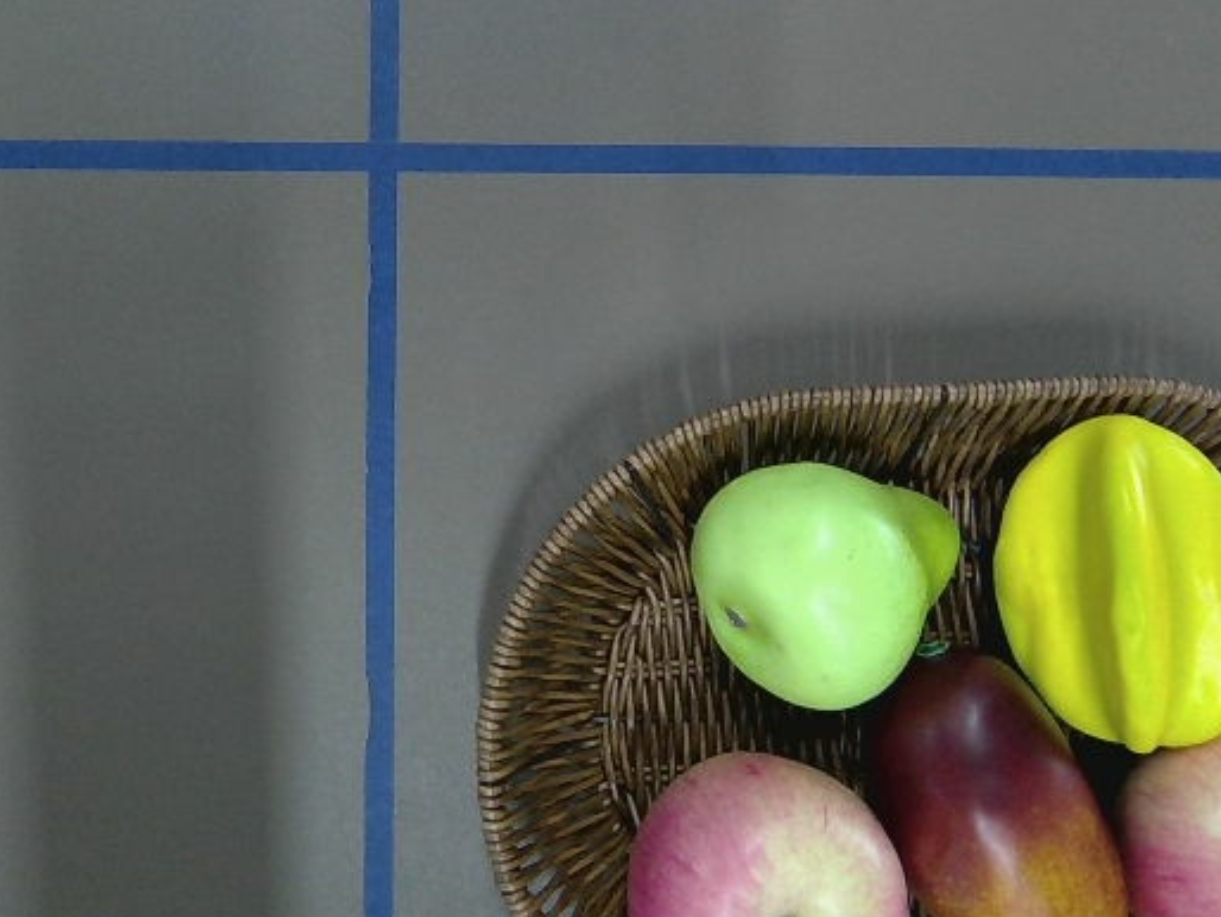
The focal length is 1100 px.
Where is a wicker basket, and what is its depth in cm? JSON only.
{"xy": [611, 692], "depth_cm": 37.5}
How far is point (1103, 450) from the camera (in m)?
0.34
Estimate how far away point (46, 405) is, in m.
0.38
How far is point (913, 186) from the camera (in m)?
0.39
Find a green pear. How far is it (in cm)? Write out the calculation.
Position in the image: (823, 561)
Edges: (700, 522), (920, 629)
Apparent size = sqrt((920 - 700)^2 + (629 - 522)^2) = 245 px
Real size: about 7.1 cm
Distance from the camera = focal length * real size / apparent size = 1100 * 7.1 / 245 = 31.9 cm
